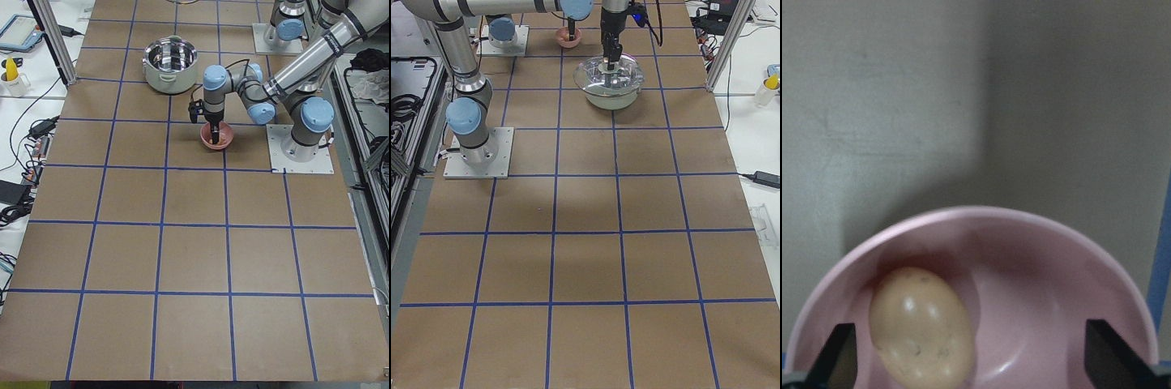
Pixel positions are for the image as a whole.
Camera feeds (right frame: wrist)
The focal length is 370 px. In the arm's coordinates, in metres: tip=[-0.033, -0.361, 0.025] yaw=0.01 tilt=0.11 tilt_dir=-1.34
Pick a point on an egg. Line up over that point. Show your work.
Egg: at (921, 327)
Spot straight below the gripper: (967, 330)
Error right in the picture ≈ -0.019 m
Error up in the picture ≈ 0.006 m
Picture right, in the arm's axes = (cos(yaw), sin(yaw)) = (cos(0.01), sin(0.01)) = (1.000, 0.010)
Picture up, in the arm's axes = (-sin(yaw), cos(yaw)) = (-0.010, 1.000)
Move = error right × picture right + error up × picture up = -0.019 × (1.000, 0.010) + 0.006 × (-0.010, 1.000) = (-0.019, 0.006) m
Goal = tip + move = (-0.033, -0.361) + (-0.019, 0.006) = (-0.052, -0.355) m
Distance to move = √((-0.019)² + 0.006²) = 0.01992 m
Lined up to begin with (within 0.02 m)? 0.01992 < 0.02, so yes
